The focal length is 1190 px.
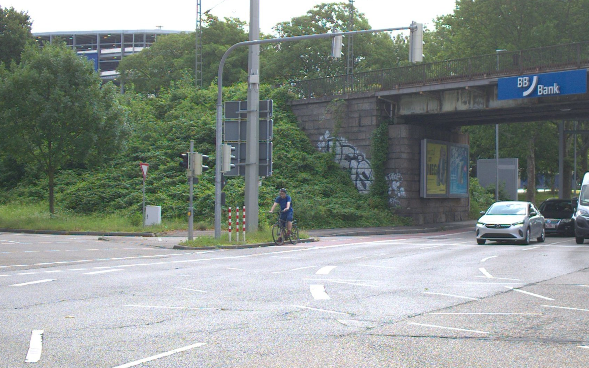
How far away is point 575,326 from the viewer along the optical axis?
16115mm

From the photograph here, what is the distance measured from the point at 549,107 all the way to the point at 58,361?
37.2 metres

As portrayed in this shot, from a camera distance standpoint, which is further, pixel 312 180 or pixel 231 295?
pixel 312 180

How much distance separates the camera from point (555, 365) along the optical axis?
1187 cm

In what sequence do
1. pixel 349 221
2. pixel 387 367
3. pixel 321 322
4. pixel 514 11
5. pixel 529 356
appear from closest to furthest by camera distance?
pixel 387 367, pixel 529 356, pixel 321 322, pixel 349 221, pixel 514 11

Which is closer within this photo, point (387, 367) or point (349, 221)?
point (387, 367)

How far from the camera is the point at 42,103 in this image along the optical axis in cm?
5646

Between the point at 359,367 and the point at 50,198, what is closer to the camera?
the point at 359,367

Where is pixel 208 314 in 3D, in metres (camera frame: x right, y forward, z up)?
(-1.38, 19.14, -2.08)

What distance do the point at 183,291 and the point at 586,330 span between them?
10670mm

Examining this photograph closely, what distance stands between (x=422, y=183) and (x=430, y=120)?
309 cm

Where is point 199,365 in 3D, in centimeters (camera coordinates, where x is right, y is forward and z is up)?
(-99, 1233, -187)

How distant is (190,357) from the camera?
13.1 meters

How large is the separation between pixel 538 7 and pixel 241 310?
211ft

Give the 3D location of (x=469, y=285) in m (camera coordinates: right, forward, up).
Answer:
(3.85, 26.24, -2.22)

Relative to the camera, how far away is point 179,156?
6326cm

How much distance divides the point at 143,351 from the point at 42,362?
1.35 meters

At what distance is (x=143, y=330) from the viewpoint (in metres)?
16.6

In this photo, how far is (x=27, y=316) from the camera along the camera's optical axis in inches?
762

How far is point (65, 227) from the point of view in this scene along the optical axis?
192 ft

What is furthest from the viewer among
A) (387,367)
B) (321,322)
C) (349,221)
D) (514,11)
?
(514,11)

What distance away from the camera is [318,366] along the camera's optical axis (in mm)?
11967

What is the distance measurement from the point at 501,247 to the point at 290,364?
28226 millimetres
